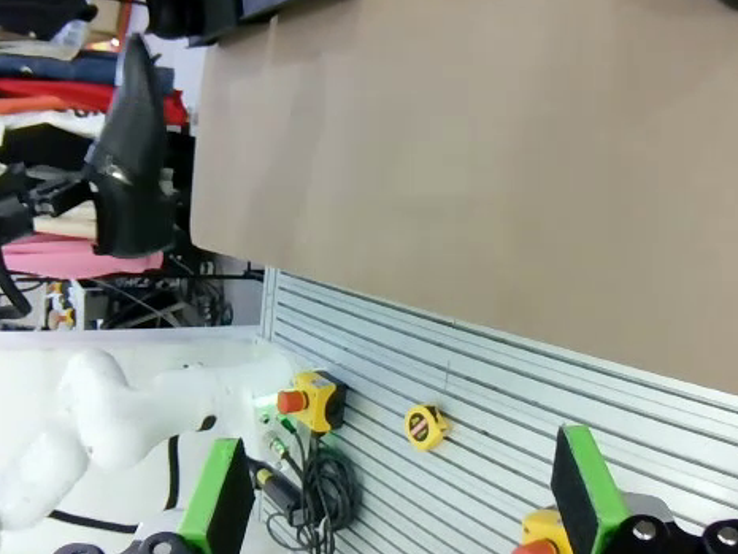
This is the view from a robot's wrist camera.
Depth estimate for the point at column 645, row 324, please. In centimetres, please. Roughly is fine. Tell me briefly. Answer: About 39 centimeters.
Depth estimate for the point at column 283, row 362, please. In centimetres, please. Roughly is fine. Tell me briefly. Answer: The camera is 103 centimeters from the point at column 283, row 362.
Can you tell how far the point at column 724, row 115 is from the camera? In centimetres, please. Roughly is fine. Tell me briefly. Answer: 34 centimeters or so.
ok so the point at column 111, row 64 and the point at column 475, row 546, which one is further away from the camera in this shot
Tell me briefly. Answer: The point at column 111, row 64 lies farther out.
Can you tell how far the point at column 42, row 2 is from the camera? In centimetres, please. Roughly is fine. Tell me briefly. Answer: Depth: 152 centimeters.
